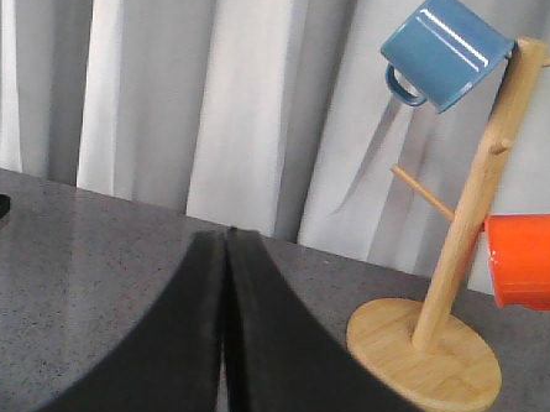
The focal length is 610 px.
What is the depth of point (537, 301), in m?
0.466
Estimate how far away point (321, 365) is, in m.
0.070
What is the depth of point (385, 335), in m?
0.540
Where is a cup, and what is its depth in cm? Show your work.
Pixel: (445, 48)
Endpoints: (406, 20), (472, 86)
Size in the image = sqrt((472 - 406)^2 + (86 - 20)^2) = 93 px
True size ≈ 6.6 cm
Depth = focal length * true size / size in the image = 610 * 6.6 / 93 = 43.3 cm
